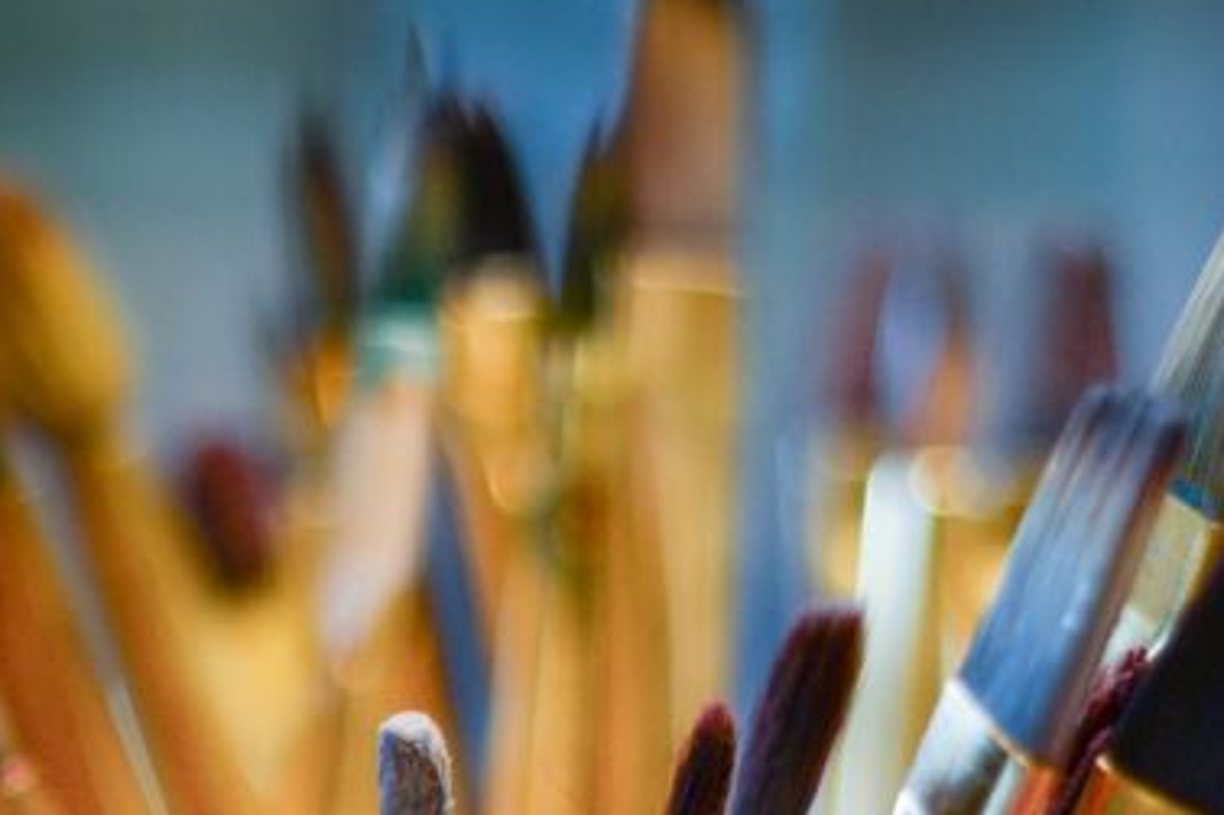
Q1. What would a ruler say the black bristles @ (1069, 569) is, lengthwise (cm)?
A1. 1.8

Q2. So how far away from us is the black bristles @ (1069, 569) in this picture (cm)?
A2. 27.1

